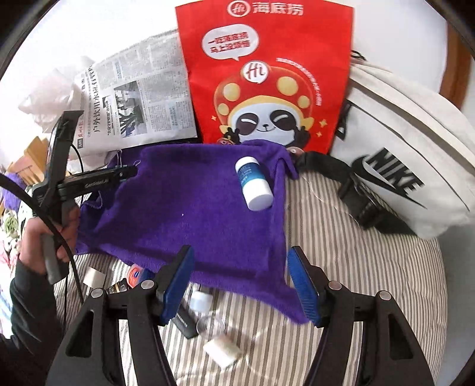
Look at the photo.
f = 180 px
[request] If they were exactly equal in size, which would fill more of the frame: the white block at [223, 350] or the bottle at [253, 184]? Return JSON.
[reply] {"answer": "the white block"}
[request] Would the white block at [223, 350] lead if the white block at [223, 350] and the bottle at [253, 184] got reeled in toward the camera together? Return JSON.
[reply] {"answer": "yes"}
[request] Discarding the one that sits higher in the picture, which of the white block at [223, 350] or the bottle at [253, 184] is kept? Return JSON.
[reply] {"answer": "the white block"}
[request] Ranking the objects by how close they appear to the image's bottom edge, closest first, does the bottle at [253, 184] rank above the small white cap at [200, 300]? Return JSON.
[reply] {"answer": "no"}
